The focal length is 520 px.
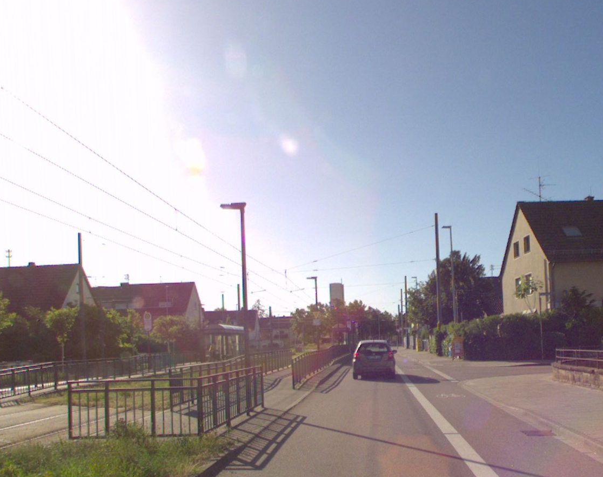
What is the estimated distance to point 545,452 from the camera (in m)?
6.22

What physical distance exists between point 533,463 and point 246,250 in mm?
7914

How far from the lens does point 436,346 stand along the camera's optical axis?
38.1 meters

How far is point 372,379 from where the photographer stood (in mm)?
19243

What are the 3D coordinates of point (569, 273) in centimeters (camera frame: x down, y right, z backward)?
(204, 1665, -3068)

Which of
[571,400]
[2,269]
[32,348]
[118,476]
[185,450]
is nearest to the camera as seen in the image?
[118,476]

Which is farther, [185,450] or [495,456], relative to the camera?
[185,450]

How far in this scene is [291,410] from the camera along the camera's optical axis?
37.1ft

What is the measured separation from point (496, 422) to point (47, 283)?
51.7 meters

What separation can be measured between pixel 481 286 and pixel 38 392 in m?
39.7

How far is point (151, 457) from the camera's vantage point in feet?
18.6

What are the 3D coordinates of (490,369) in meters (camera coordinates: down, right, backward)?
(5.97, 9.00, -23.12)

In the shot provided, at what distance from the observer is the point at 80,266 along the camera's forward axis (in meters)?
44.2

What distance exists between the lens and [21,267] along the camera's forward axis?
5485cm

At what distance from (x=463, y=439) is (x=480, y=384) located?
9.19 m

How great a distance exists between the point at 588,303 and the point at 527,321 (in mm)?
4983

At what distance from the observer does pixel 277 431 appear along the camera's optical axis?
8.62 m

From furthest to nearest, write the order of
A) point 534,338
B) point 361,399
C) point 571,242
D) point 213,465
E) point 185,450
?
point 571,242 > point 534,338 > point 361,399 > point 185,450 > point 213,465

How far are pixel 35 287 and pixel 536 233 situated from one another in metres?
44.6

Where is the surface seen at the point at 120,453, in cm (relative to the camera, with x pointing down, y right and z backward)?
(246, -206, -605)

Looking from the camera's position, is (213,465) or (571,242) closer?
(213,465)

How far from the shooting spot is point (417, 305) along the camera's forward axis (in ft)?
159

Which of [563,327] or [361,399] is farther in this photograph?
[563,327]
